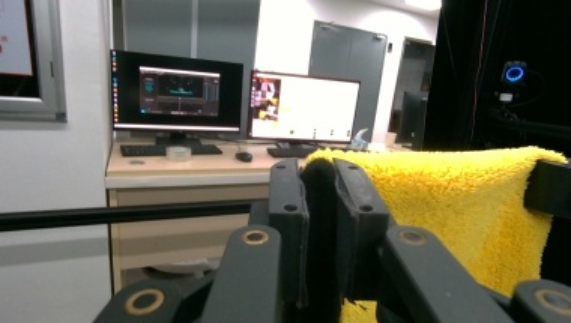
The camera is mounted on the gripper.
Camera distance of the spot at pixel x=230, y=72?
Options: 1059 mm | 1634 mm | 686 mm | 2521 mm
1634 mm
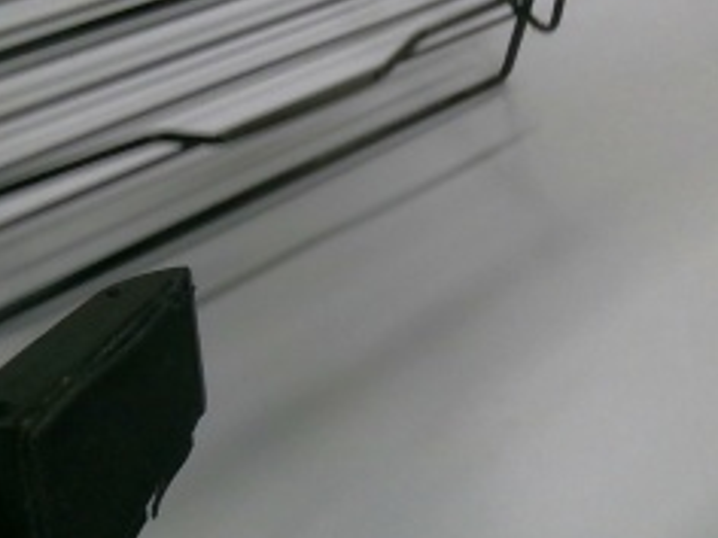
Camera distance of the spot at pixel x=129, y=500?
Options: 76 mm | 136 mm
76 mm
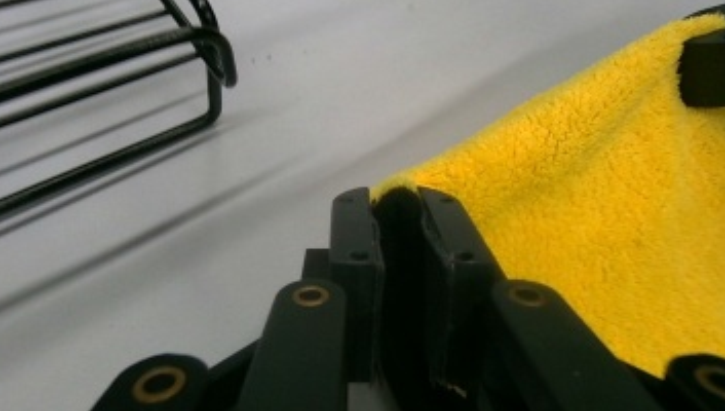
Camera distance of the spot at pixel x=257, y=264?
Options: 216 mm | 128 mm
128 mm
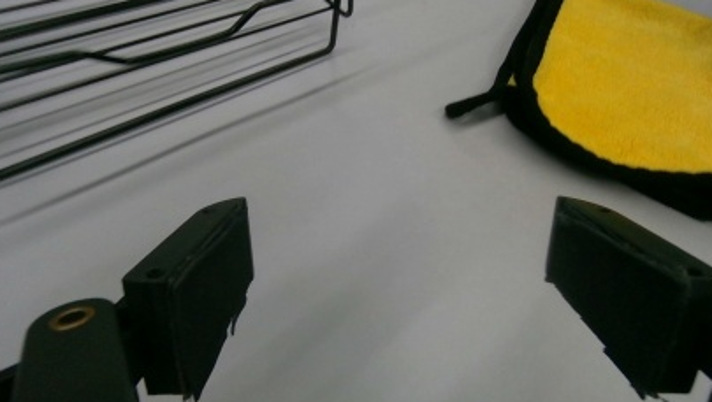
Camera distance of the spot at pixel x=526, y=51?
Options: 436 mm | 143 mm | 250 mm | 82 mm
250 mm
